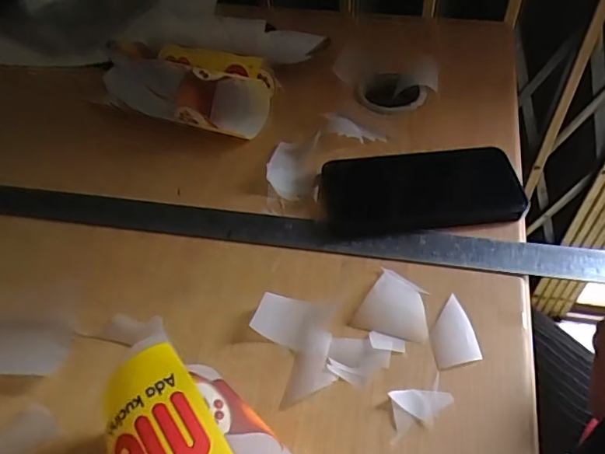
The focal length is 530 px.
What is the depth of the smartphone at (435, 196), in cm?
43.0
